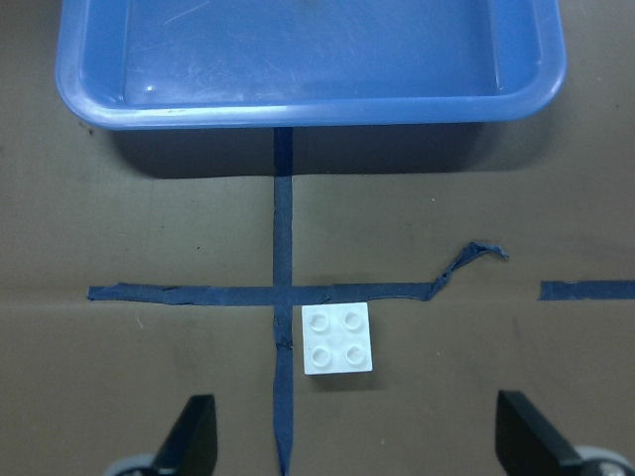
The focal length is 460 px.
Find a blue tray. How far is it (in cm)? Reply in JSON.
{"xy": [144, 63], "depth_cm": 27.2}
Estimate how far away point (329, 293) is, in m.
0.243
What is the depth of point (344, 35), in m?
0.276
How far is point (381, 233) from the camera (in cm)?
24.9
